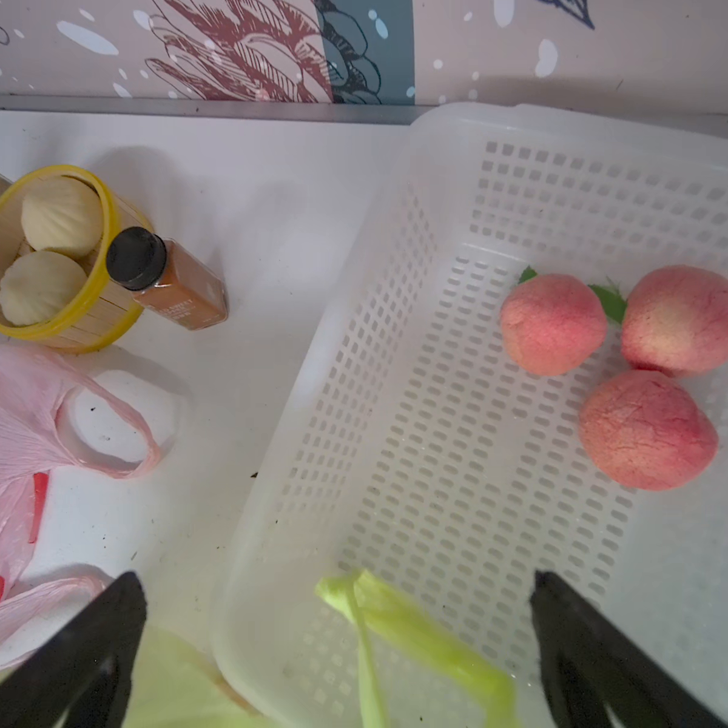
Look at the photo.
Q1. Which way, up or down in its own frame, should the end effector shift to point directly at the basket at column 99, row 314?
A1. Down

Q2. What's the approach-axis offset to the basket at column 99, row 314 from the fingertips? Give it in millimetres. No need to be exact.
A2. 291 millimetres

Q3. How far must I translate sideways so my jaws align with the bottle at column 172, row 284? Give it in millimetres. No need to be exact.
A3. Left: 126 millimetres

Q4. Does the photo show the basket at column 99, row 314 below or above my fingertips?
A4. Above

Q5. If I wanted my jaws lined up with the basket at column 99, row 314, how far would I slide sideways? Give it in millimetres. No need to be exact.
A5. Left: 220 millimetres

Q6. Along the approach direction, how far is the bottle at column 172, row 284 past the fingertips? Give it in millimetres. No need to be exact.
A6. 239 millimetres

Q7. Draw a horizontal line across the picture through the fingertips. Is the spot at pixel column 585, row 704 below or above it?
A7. Below

